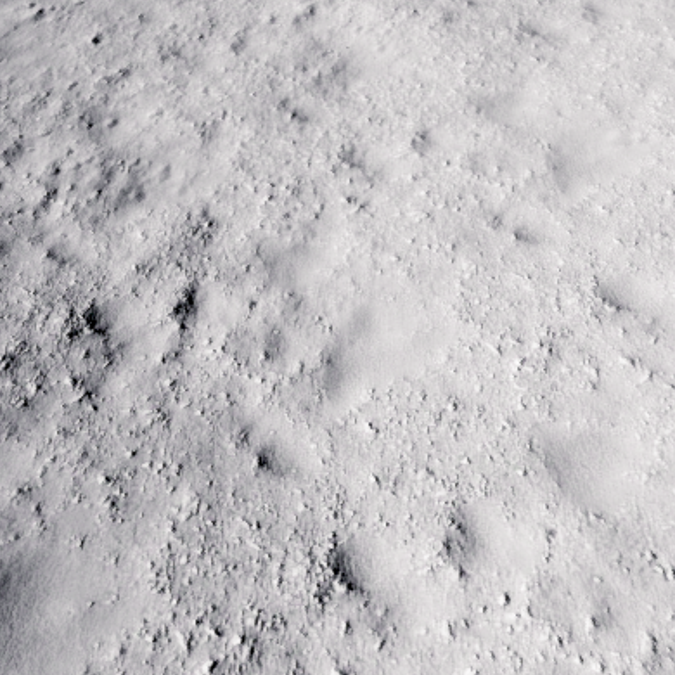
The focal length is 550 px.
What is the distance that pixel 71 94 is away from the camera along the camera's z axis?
31.5 feet

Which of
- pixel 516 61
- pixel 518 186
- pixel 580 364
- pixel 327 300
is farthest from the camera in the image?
pixel 516 61

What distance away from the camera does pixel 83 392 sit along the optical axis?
6.08 meters

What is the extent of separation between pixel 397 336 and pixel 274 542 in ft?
8.64

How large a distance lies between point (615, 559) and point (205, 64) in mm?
9630

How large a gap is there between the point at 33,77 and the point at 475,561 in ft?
33.0

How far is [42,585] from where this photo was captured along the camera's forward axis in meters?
4.74

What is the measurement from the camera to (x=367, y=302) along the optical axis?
6.66 metres

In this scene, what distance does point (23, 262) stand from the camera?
7.38 m

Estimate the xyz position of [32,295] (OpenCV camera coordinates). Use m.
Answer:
(-3.62, -0.45, 7.01)

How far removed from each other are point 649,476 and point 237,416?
4.09 metres

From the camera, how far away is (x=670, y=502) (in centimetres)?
462

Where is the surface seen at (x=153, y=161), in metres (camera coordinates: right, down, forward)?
(-2.61, -2.45, 8.55)

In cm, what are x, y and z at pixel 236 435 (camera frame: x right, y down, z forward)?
(-103, 104, 572)

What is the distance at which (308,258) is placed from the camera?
7216mm

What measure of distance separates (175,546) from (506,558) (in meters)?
2.98

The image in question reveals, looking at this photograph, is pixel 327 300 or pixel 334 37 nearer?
pixel 327 300

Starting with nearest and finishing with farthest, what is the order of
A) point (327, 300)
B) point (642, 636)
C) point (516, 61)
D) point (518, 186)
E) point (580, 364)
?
1. point (642, 636)
2. point (580, 364)
3. point (327, 300)
4. point (518, 186)
5. point (516, 61)

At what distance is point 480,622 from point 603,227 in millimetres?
4935

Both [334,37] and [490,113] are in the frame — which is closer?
[490,113]

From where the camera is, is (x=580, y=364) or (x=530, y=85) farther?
(x=530, y=85)

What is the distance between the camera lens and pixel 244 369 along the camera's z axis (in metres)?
6.24

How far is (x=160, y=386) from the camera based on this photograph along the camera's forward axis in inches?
241
